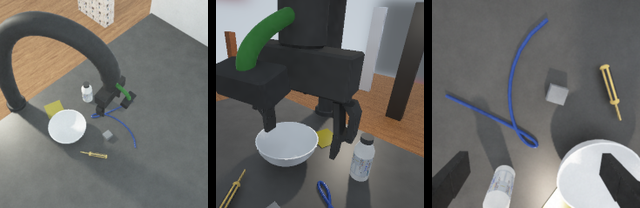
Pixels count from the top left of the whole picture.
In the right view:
### Compute the depth of the block seen at 557,94 in camera coordinates. (in cm) Answer in JSON.
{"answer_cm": 26.3}

### I need to know which is nearer the camera, the bowl seen at 585,177 or the screwdriver seen at 610,87. Answer in JSON.
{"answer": "screwdriver"}

### Tell me the distance from the viewpoint to the spot at pixel 526,20. (in cm) Answer in JSON.
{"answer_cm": 24.8}

### What's the depth of the tile seen at 556,201 in this frame? (in cm) Answer in JSON.
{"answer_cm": 35.2}

### At what distance from the camera does the bottle seen at 500,188 appear? (in cm) Answer in JSON.
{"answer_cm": 26.6}

### Distance of the spot at pixel 453,58 from the lens? (in cm) Answer in JSON.
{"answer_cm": 26.4}

